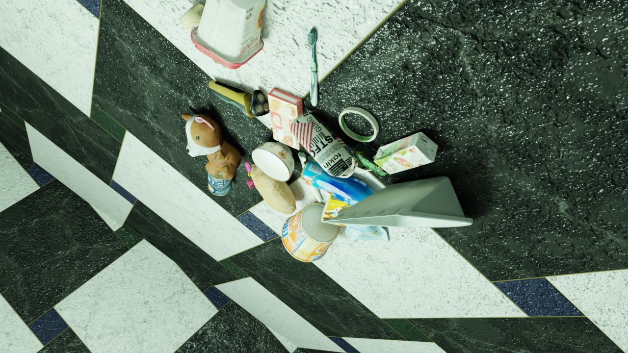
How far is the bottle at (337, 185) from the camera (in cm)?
107.8
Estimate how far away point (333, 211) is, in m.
1.153
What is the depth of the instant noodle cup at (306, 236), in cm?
126.3
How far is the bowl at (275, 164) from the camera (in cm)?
114.2
